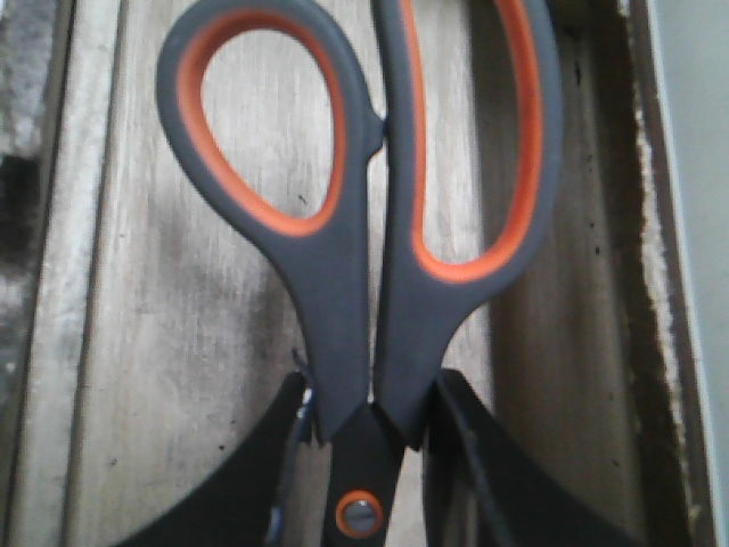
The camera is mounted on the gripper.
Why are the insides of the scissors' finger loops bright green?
They're orange, not green.
I need to know: is the spot at pixel [281, 456] nearer the camera than the spot at pixel [8, 347] is?
Yes.
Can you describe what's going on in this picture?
A pair of scissors with dark grey and orange handles lies on a worn, pale surface, with its handles toward the top of the view. Two dark gripper fingers reach in from the bottom, on either side of the scissors. Weathered, dirty-looking edges run along the left and right sides.
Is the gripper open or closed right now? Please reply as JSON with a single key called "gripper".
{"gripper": "open"}
Give me the depth of the scissors at pixel [354, 286]. A rough figure will do. Don't use digits.
Four inches.
The spot at pixel [270, 438] and the spot at pixel [72, 66]: which of them is farther from the lens?
The spot at pixel [72, 66].
